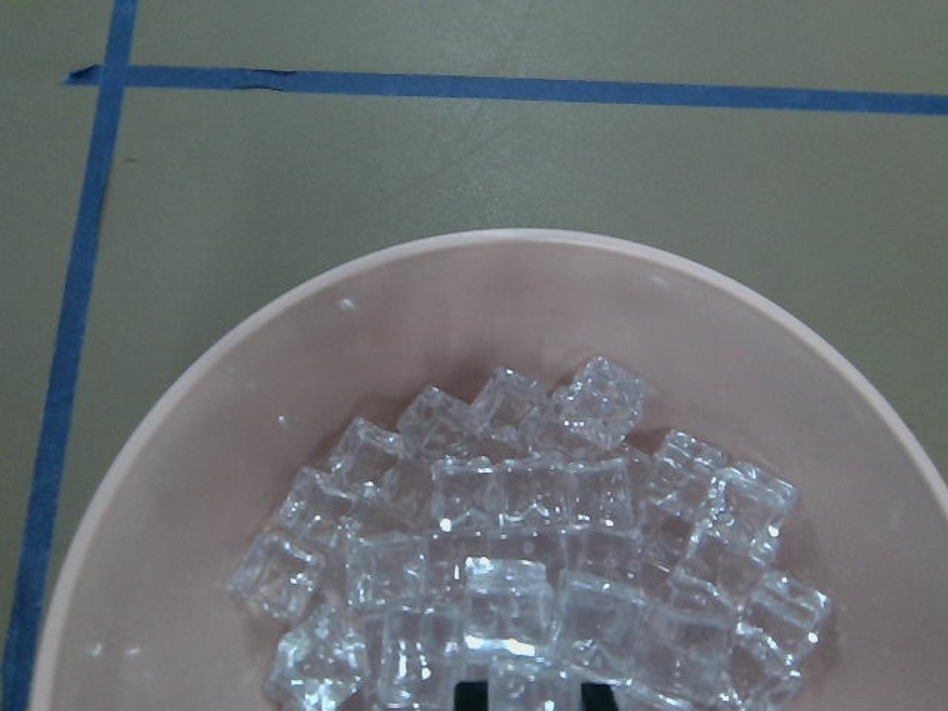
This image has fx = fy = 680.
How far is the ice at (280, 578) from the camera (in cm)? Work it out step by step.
Real size ~ 2.2 cm
Edges: (243, 560), (311, 594)
Apparent size = sqrt((311 - 243)**2 + (594 - 560)**2) = 76 px
Distance from the camera = focal length * real size / apparent size = 680 * 2.2 / 76 = 19.7 cm
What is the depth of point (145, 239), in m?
0.262
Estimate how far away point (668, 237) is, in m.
0.274
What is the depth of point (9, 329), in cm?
25.2
